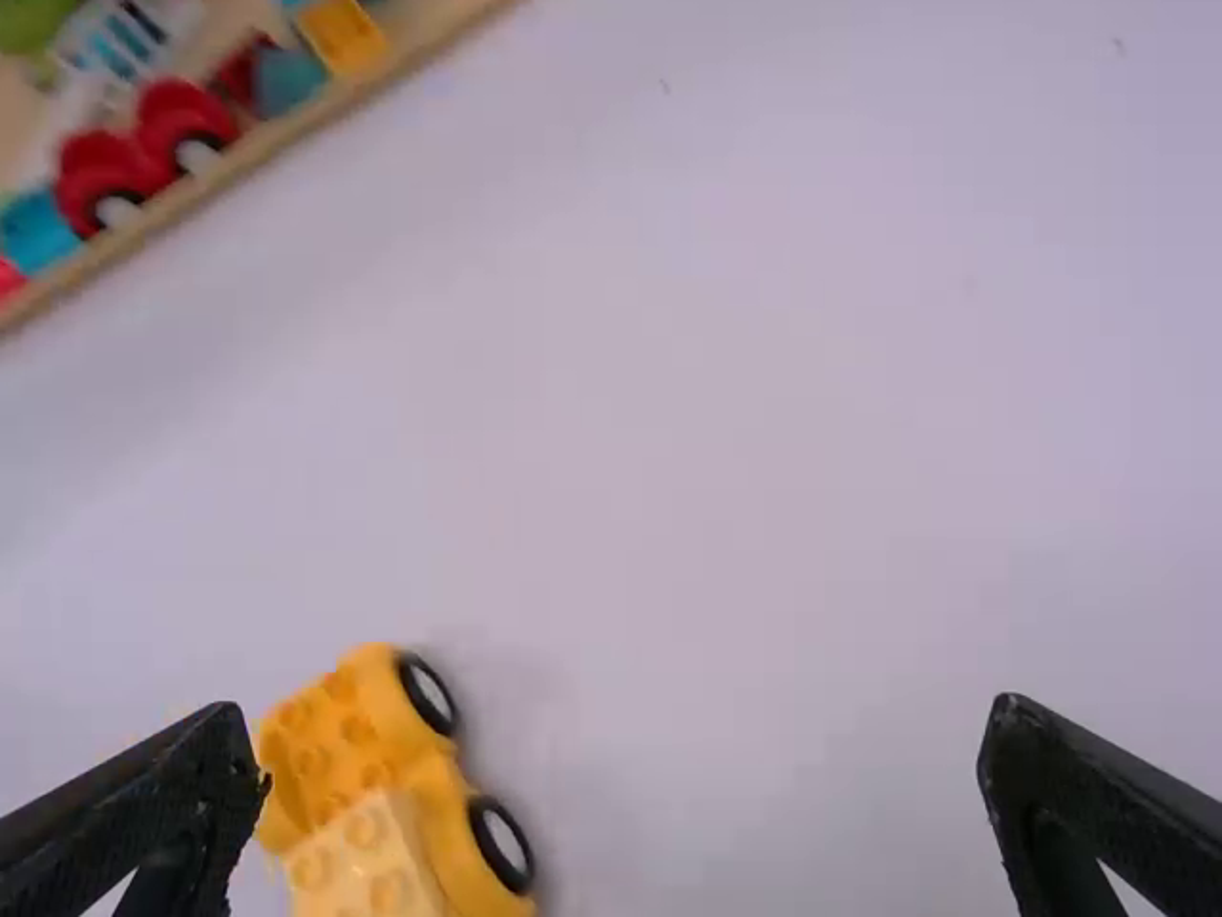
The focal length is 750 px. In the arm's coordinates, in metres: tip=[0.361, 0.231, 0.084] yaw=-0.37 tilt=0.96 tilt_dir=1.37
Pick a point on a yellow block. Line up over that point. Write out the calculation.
Yellow block: at (340, 33)
Spot straight below the gripper: (726, 803)
Error right in the image ≈ -0.165 m
Error up in the image ≈ 0.357 m
Image right, in the arm's axes = (cos(yaw), sin(yaw)) = (cos(-0.37), sin(-0.37)) = (0.932, -0.362)
Image up, in the arm's axes = (-sin(yaw), cos(yaw)) = (0.362, 0.932)
Move = error right × image right + error up × image up = -0.165 × (0.932, -0.362) + 0.357 × (0.362, 0.932) = (-0.025, 0.392) m
Target = tip + move = (0.361, 0.231) + (-0.025, 0.392) = (0.336, 0.623) m
Length of the move = √((-0.025)² + 0.392²) = 0.393 m
Lined up before moving (within 0.02 m)? 0.393 ≥ 0.02, so no
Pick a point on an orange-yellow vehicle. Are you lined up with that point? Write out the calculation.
Orange-yellow vehicle: at (379, 830)
Spot straight below the gripper: (726, 803)
Error right in the image ≈ -0.080 m
Error up in the image ≈ -0.006 m
Image right, in the arm's axes = (cos(yaw), sin(yaw)) = (cos(-0.37), sin(-0.37)) = (0.932, -0.362)
Image up, in the arm's axes = (-sin(yaw), cos(yaw)) = (0.362, 0.932)
Move = error right × image right + error up × image up = -0.080 × (0.932, -0.362) + (-0.006) × (0.362, 0.932) = (-0.077, 0.023) m
Target = tip + move = (0.361, 0.231) + (-0.077, 0.023) = (0.284, 0.254) m
Length of the move = √((-0.077)² + 0.023²) = 0.080 m
Lined up (within 0.02 m)? 0.080 ≥ 0.02, so no
